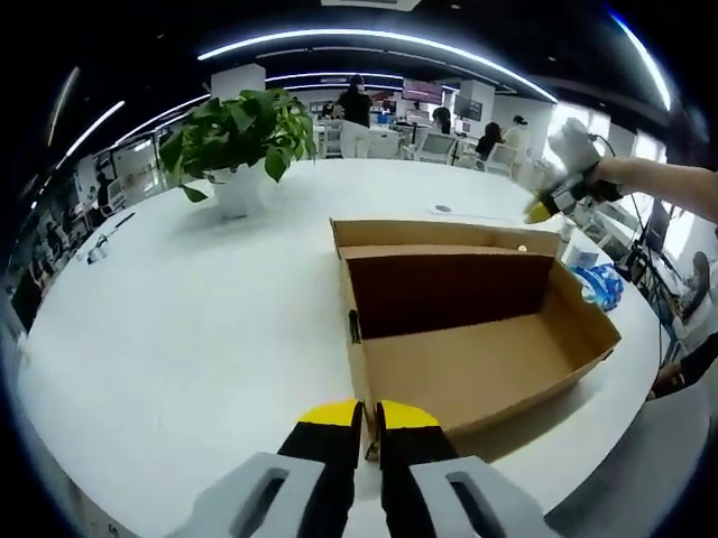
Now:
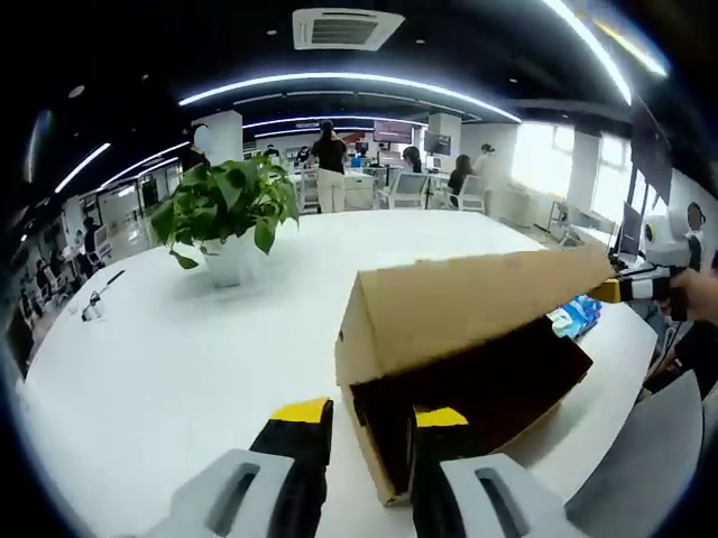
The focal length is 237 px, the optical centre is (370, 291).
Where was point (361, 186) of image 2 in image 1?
[386, 141]
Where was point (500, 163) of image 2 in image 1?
[532, 138]
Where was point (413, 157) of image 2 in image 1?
[443, 118]
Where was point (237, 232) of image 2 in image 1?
[248, 162]
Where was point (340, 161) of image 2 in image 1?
[366, 115]
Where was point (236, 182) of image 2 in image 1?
[250, 110]
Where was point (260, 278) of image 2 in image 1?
[270, 209]
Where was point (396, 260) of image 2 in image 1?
[415, 204]
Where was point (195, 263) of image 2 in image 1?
[204, 196]
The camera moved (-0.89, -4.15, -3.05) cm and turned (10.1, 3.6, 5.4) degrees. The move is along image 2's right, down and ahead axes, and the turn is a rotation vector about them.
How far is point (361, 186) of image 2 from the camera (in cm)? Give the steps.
Match in image 1: (386, 141)
Lens distortion: too large to triangulate
Estimated depth ≈ 284.9 cm
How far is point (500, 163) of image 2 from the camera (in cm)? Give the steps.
Match in image 1: (532, 138)
Lens distortion: too large to triangulate
Estimated depth ≈ 417.1 cm
